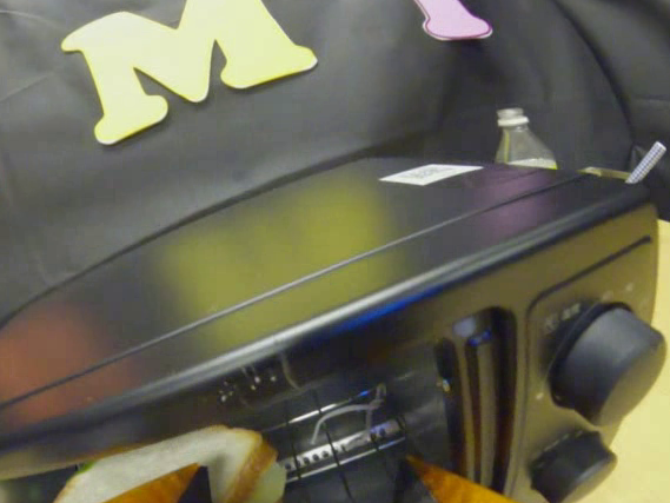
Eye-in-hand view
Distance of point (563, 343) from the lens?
2.9 in.

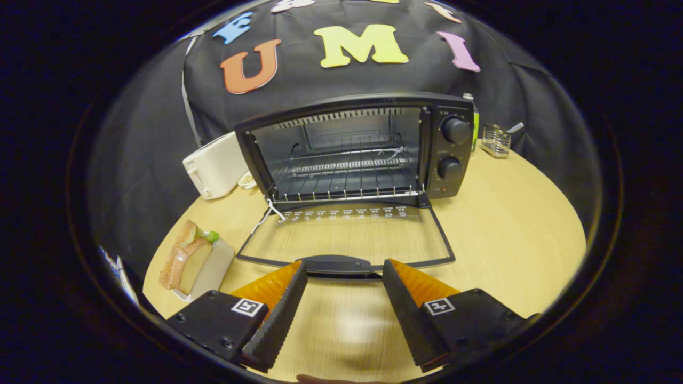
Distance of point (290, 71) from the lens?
18.6 in.

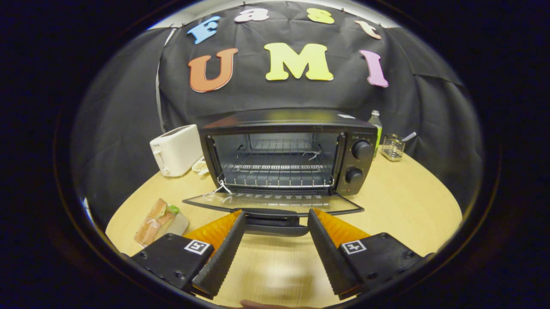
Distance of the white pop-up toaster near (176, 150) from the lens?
14.4 in.

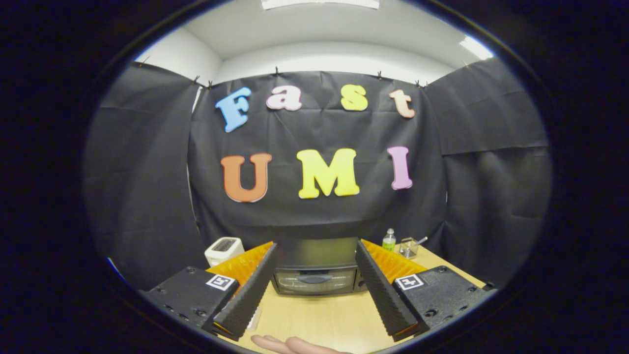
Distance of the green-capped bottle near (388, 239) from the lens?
24.2 in.

